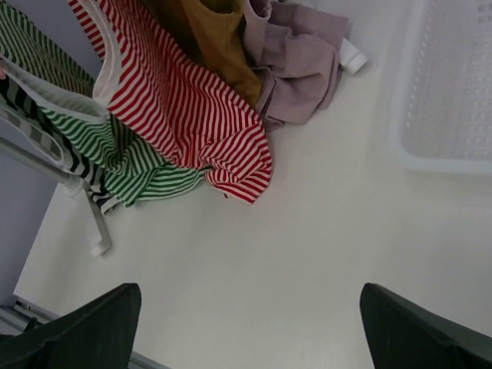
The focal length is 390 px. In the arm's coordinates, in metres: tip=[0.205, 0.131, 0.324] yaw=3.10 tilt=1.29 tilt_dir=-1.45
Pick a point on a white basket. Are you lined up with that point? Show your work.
White basket: pixel (481, 106)
Going straight down, the gripper lands at: (402, 356)
Error right in the image: about 0.125 m
Error up in the image: about 0.263 m
Image right, in the arm's axes = (cos(yaw), sin(yaw)) = (cos(3.10), sin(3.10)) = (-0.999, 0.042)
Image up, in the arm's axes = (-sin(yaw), cos(yaw)) = (-0.042, -0.999)
Move = error right * image right + error up * image up = 0.125 * (-0.999, 0.042) + 0.263 * (-0.042, -0.999) = (-0.136, -0.257) m
Goal = tip + move = (0.205, 0.131) + (-0.136, -0.257) = (0.069, -0.126) m
Distance to move = sqrt((-0.136)^2 + (-0.257)^2) = 0.291 m
Lined up (within 0.02 m)? 0.291 >= 0.02, so no
